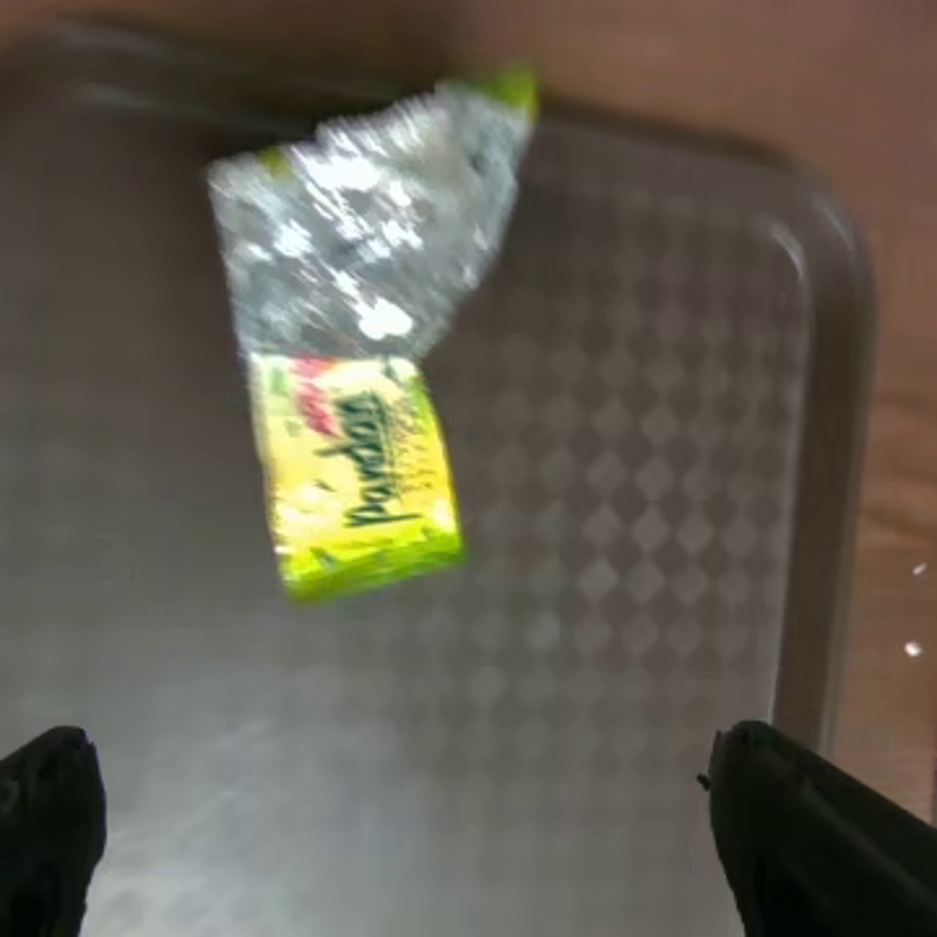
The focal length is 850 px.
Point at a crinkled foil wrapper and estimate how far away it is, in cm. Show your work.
Location: (360, 212)
Edges: (225, 259), (512, 206)
Span in the image = sqrt((512 - 225)^2 + (259 - 206)^2) = 292 px
Real span: about 8.0 cm
Distance = focal length * real span / span in the image = 850 * 8.0 / 292 = 23.3 cm
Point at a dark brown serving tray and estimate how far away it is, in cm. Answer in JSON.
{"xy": [407, 756], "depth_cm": 26.9}
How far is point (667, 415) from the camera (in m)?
0.287
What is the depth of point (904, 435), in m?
0.315
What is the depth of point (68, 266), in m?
0.238
